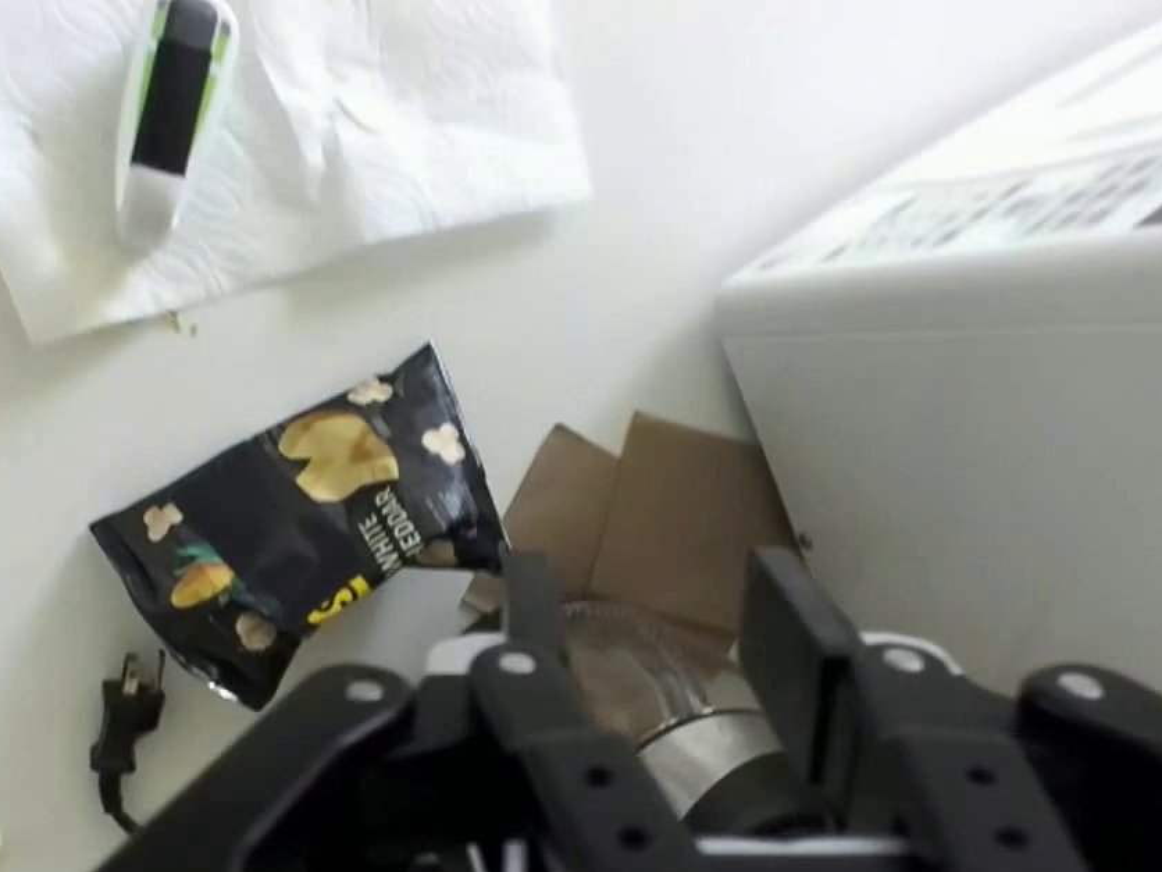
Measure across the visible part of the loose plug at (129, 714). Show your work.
True size ≈ 7.4 cm
Opposite edges: (110, 817), (140, 657)
Size in the image = √((140 - 110)² + (817 - 657)²) = 163 px
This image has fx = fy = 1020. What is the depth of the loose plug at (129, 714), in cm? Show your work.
Depth = focal length · true size / size in the image = 1020 · 7.4 / 163 = 46.3 cm
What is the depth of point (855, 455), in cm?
48.0
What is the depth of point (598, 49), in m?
0.50
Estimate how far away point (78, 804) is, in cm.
47.1
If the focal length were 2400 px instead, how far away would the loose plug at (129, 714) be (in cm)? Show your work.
Depth = focal length · true size / size in the image = 2400 · 7.4 / 163 = 109.0 cm
